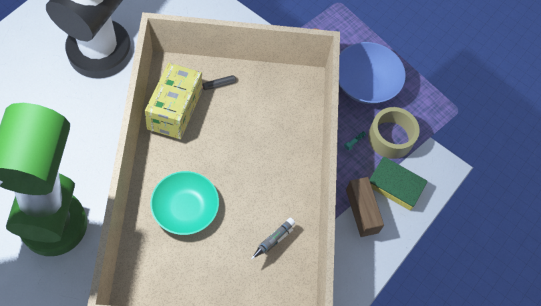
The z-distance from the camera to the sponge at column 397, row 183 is one hundred thirty-one centimetres.
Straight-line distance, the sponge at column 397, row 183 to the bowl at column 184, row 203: forty-two centimetres.
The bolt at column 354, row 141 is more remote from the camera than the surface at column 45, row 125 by forty-four centimetres.
